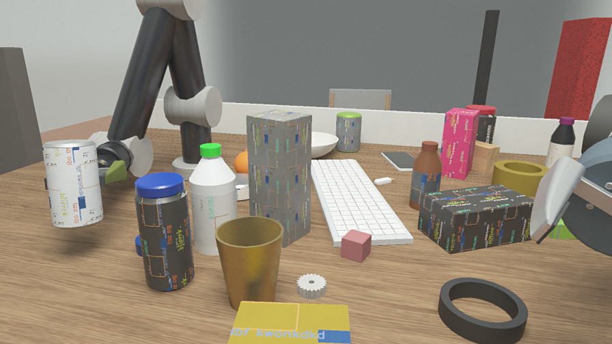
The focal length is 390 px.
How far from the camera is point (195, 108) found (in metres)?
0.863

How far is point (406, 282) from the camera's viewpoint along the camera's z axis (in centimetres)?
54.1

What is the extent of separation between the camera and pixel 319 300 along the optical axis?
1.644 ft

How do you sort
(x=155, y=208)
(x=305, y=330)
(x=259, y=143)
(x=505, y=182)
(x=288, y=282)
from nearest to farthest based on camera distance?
(x=305, y=330) → (x=155, y=208) → (x=288, y=282) → (x=259, y=143) → (x=505, y=182)

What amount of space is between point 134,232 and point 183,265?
0.209 metres

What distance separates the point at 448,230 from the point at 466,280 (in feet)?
0.380

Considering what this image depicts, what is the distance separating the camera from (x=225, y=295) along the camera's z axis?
20.02 inches

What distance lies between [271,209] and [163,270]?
187 mm

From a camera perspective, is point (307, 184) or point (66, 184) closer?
point (66, 184)

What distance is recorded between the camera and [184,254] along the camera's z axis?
50.8 cm

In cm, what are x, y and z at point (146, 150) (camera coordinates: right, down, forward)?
(-34.7, -4.7, 85.9)

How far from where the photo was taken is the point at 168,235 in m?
0.485

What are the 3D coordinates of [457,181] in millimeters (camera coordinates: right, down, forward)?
(356, 23, 928)

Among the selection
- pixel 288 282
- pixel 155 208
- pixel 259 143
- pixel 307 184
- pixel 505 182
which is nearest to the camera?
pixel 155 208

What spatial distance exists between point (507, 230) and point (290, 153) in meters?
0.370

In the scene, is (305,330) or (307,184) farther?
(307,184)

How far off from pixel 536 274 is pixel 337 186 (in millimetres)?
404

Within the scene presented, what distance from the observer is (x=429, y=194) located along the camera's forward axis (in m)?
0.664

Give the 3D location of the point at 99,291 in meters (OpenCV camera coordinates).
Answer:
(-0.269, 0.156, 0.514)

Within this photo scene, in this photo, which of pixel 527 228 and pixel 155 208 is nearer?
pixel 155 208

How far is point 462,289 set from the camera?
0.505 m

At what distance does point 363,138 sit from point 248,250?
89.4cm

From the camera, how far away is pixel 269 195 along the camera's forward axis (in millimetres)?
615
